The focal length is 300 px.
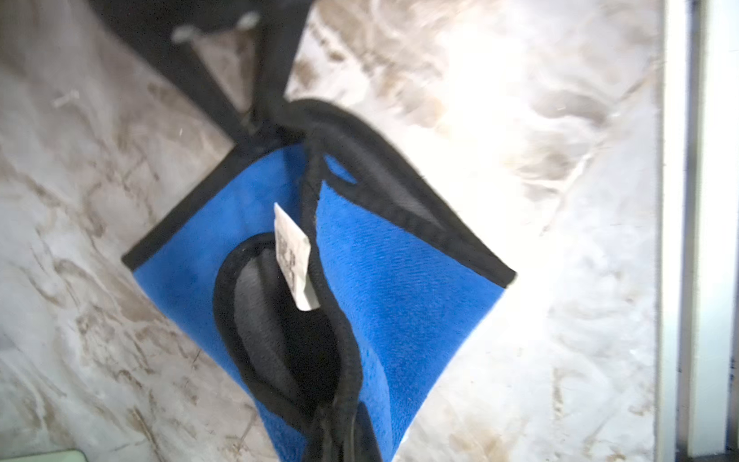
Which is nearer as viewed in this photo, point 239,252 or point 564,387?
point 239,252

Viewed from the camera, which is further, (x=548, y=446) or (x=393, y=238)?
(x=548, y=446)

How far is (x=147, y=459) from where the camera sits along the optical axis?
18.4 cm

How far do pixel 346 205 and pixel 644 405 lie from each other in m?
0.219

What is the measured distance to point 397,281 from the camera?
16.1cm

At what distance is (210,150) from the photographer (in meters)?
0.158

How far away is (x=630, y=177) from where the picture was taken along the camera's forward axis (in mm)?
176

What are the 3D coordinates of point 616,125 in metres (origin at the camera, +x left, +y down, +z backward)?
(-0.127, -0.051, -0.171)

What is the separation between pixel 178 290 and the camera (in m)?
0.158

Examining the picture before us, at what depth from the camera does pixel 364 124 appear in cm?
15.9

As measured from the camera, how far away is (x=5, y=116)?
0.487 ft

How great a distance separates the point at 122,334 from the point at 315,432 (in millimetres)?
168

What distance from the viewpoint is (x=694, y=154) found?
6.94 inches

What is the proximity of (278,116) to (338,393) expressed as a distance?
0.379 feet

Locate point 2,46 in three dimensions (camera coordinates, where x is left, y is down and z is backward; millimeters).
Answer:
(191, -90, -144)

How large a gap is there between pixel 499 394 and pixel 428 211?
119 mm

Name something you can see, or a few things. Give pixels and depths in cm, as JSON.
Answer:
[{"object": "white label", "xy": [293, 256], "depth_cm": 12.1}, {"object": "blue dishcloth", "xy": [407, 293], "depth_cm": 16.1}]

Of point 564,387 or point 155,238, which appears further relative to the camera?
point 564,387
